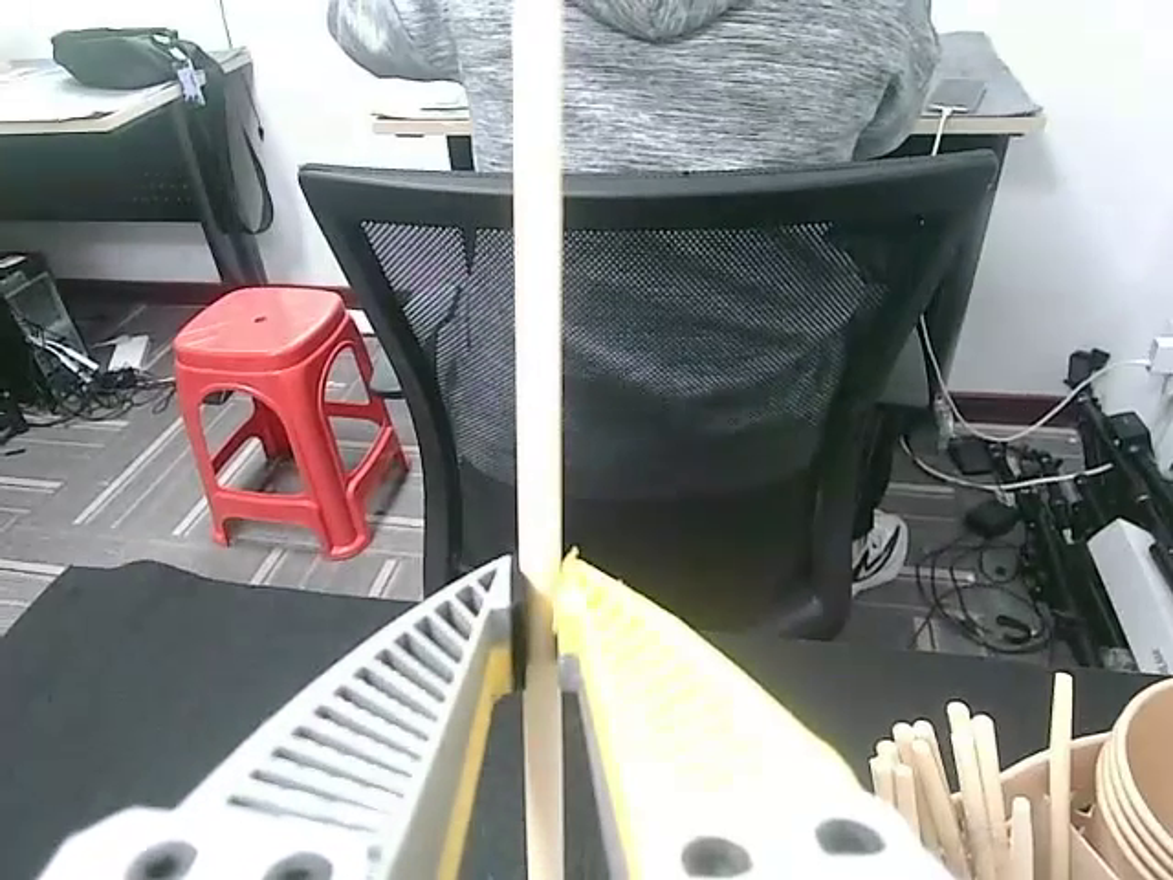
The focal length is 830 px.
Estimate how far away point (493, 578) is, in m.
0.128
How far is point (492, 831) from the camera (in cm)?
41.9
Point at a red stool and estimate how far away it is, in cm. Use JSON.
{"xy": [266, 343], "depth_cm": 155.9}
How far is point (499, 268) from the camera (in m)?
0.626
